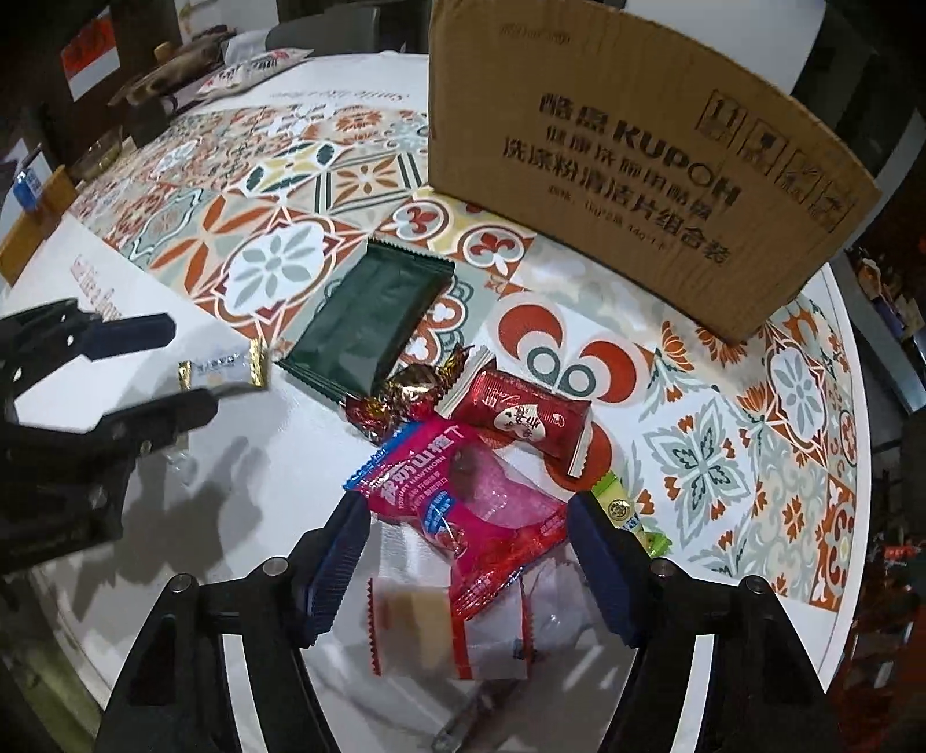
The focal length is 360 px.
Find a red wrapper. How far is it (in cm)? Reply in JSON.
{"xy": [487, 398], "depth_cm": 14.2}
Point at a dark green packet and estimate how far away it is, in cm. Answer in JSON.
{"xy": [348, 348], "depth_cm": 15.7}
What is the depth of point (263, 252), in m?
0.192
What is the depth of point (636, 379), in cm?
17.1
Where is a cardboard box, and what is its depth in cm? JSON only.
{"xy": [590, 124], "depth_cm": 12.2}
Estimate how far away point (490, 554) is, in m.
0.110
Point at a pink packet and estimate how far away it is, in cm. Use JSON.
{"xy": [435, 476], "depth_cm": 12.6}
